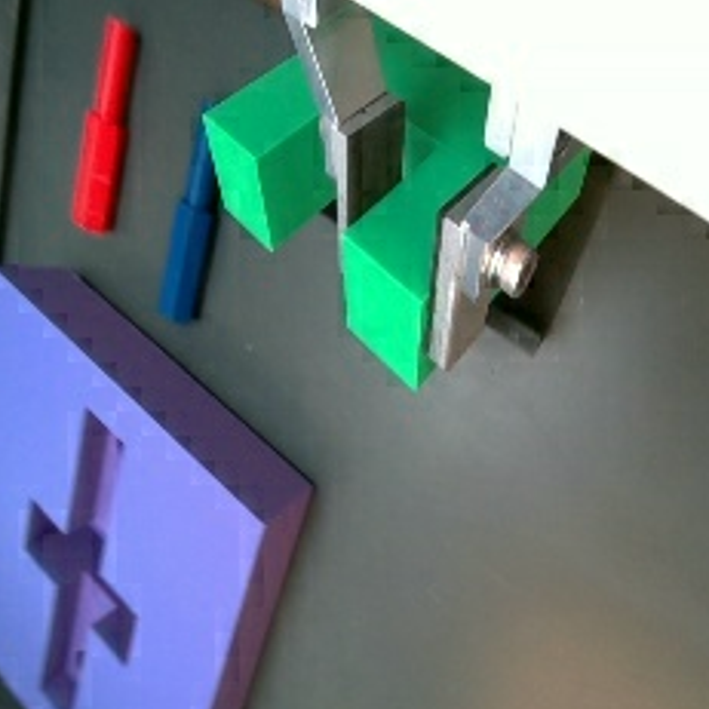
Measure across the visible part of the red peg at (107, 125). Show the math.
Actual size ≈ 2.4 cm
Edges: (84, 122), (123, 128)
Size in the image = √((123 - 84)² + (128 - 122)²) = 39 px
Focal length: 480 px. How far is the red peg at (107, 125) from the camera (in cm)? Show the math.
Depth = focal length × actual size / size in the image = 480 × 2.4 / 39 = 29.5 cm
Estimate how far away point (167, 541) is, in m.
0.28
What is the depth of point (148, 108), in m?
0.31
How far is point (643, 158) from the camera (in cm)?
7.0
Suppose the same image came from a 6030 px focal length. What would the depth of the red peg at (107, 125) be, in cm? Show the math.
Depth = focal length × actual size / size in the image = 6030 × 2.4 / 39 = 371.1 cm
